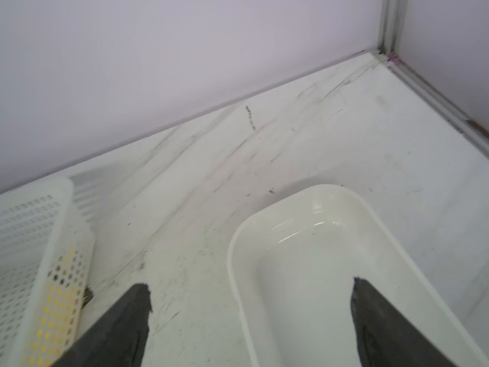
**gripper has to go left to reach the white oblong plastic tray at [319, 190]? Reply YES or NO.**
NO

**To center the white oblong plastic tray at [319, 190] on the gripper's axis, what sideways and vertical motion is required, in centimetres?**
8.6 centimeters right; 8.3 centimeters down

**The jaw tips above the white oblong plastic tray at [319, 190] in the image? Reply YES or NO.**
NO

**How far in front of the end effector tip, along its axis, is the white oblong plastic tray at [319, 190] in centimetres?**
Approx. 17.7 centimeters

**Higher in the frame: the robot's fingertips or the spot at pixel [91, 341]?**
The robot's fingertips

